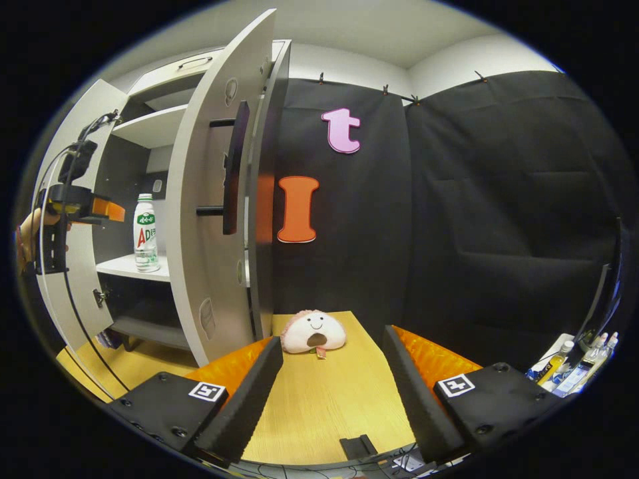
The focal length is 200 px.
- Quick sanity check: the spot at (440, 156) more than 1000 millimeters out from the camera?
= No.
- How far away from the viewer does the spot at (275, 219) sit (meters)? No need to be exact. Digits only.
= 0.73
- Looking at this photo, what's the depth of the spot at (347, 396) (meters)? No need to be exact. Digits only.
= 0.32
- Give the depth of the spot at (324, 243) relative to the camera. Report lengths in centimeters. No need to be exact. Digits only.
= 78
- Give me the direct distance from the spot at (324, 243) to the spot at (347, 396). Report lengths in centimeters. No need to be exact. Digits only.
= 61
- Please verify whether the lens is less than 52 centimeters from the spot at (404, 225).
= No.
